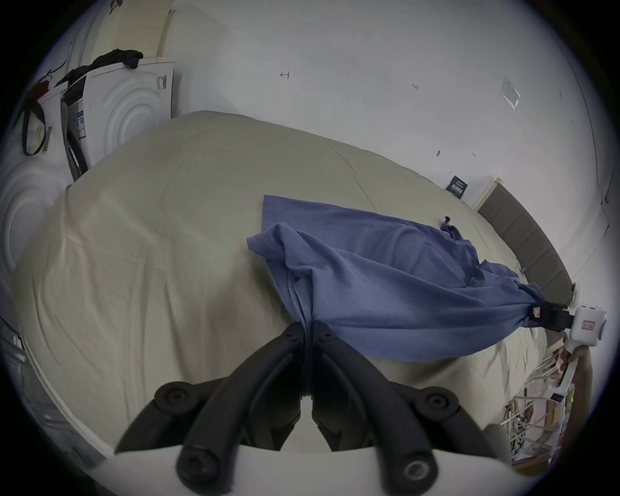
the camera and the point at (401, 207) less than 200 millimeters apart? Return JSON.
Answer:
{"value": false}
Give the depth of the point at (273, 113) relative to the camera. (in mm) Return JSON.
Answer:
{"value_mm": 772}
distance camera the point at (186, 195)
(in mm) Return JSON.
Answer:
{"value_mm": 267}
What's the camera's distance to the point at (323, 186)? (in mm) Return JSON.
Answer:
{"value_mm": 411}
